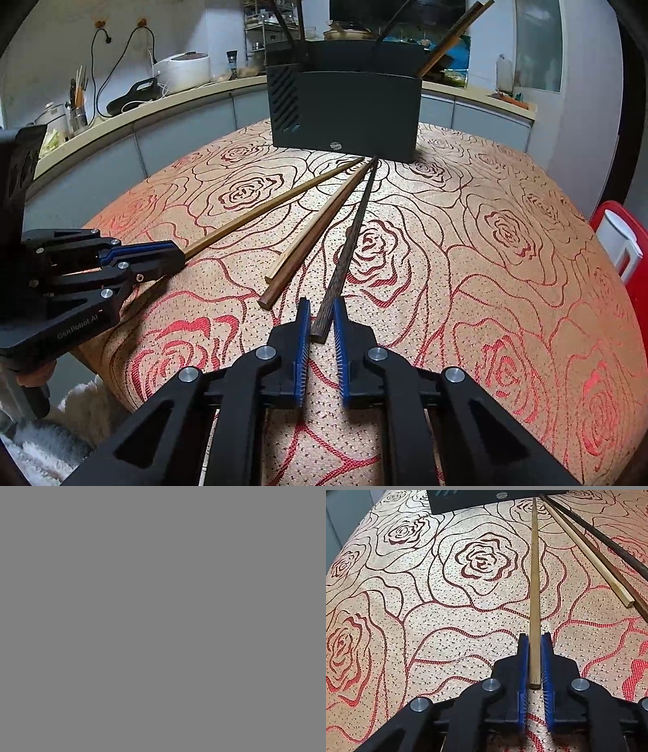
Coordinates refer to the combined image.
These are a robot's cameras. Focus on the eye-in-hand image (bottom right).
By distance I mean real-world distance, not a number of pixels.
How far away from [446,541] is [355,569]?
11.5 cm

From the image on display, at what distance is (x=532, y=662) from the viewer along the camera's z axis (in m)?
0.124

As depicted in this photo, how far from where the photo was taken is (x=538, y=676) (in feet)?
0.387

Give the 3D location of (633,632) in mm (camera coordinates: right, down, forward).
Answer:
(92, 10, 124)

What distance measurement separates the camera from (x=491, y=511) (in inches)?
10.64

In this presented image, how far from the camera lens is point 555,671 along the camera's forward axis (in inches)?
3.56

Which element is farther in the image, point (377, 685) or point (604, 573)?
point (604, 573)

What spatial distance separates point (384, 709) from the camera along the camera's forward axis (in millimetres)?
119

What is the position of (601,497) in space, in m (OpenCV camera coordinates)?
(0.167, -0.182, 0.271)

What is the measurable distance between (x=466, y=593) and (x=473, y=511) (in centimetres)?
16.2

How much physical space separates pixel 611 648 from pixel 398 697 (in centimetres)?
13.0

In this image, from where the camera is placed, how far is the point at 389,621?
0.165 m

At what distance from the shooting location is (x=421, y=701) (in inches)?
2.95

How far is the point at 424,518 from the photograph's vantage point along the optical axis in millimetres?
290

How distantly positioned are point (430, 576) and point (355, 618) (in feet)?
0.257

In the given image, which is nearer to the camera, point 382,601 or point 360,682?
point 360,682

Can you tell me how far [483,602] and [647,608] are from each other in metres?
0.116

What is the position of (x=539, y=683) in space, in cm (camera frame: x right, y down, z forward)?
(2.7, 3.3, 11.4)

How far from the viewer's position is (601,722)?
0.058 m

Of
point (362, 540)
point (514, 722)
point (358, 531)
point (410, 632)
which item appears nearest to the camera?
point (514, 722)

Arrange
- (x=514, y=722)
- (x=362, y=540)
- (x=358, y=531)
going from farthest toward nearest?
(x=358, y=531) > (x=362, y=540) > (x=514, y=722)

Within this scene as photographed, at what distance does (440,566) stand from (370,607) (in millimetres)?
75

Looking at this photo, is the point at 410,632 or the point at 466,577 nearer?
the point at 410,632
